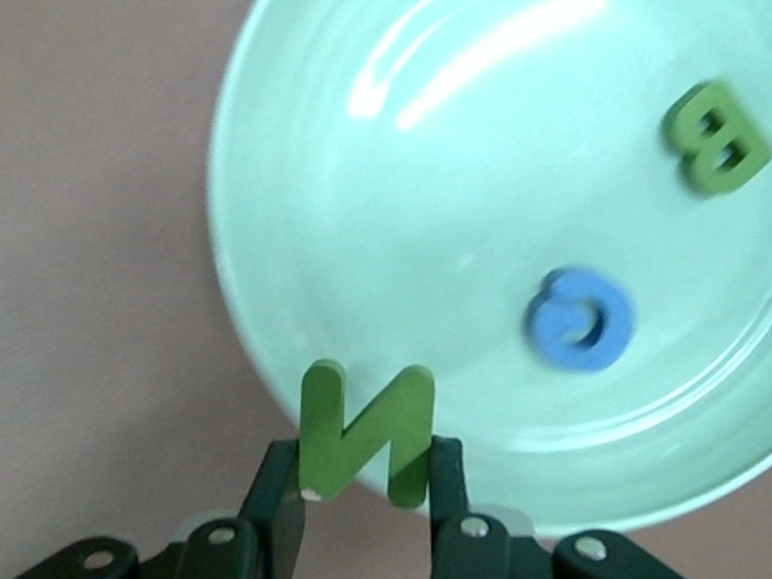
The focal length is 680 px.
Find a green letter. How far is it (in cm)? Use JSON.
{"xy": [397, 418], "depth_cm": 14.8}
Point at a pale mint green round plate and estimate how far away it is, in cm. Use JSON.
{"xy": [470, 46], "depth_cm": 19.4}
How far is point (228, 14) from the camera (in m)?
0.19
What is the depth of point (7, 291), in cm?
19.8
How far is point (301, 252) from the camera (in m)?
0.19
